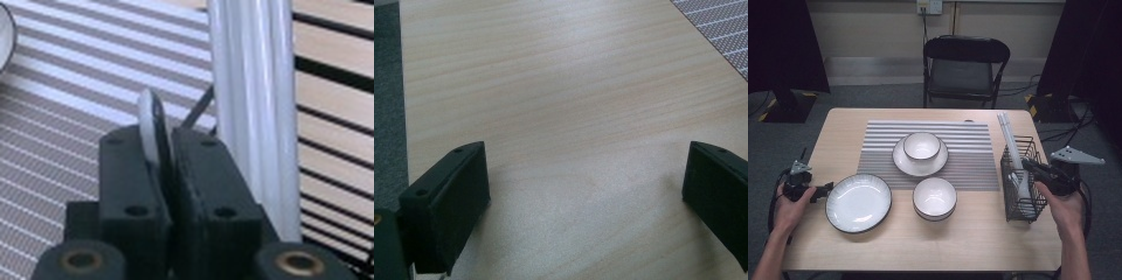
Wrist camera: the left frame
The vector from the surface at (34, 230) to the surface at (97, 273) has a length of 0.254 meters.
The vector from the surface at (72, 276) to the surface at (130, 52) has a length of 0.374 meters.
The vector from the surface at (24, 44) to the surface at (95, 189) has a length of 0.163 meters.
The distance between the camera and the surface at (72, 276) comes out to 0.066 meters.
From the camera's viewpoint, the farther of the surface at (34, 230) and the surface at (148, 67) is the surface at (148, 67).
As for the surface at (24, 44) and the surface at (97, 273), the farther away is the surface at (24, 44).
